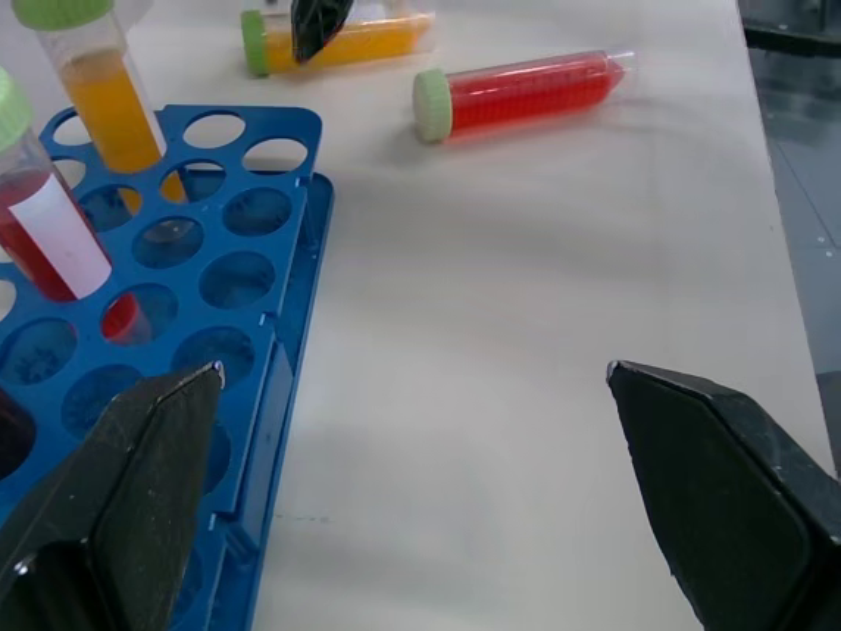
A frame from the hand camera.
> Is the breadth of the red-liquid test tube at pixel (x=499, y=96) smaller than 0.04 meters? Yes or no?
Yes.
> gripper aperture needed for the white label at pixel (x=49, y=214), in m? Just the number.
0.017
> Which one is less deep in the scene, the blue rack at pixel (x=218, y=268) or the red-liquid test tube at pixel (x=499, y=96)?
blue rack
> Distance from the blue rack at pixel (x=218, y=268) to the red-liquid test tube at pixel (x=499, y=96), in m? Just the number.
0.177
